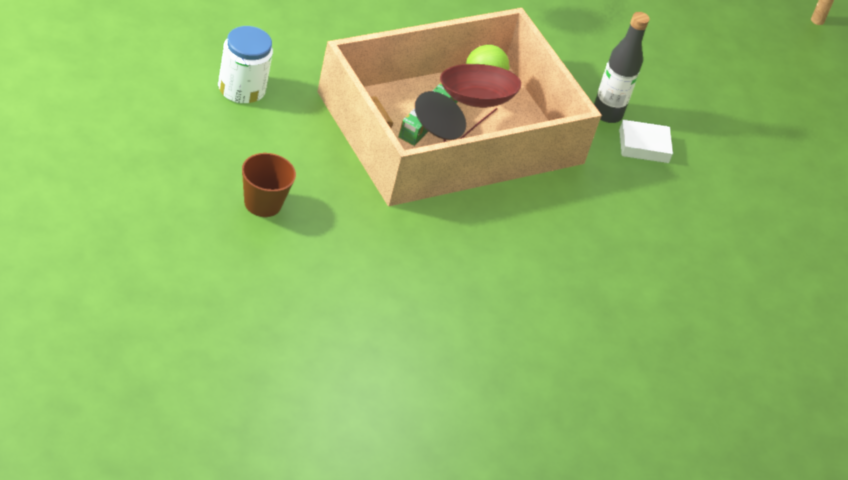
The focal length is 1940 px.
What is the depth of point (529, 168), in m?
3.434
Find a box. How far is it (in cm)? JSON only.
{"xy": [645, 141], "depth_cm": 353.6}
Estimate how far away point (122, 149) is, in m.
3.299
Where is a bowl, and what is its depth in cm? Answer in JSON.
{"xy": [480, 84], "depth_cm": 346.8}
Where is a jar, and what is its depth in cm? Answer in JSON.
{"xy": [245, 64], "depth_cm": 336.4}
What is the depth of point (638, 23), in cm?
344.3
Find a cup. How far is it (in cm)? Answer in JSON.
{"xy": [266, 183], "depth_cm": 328.3}
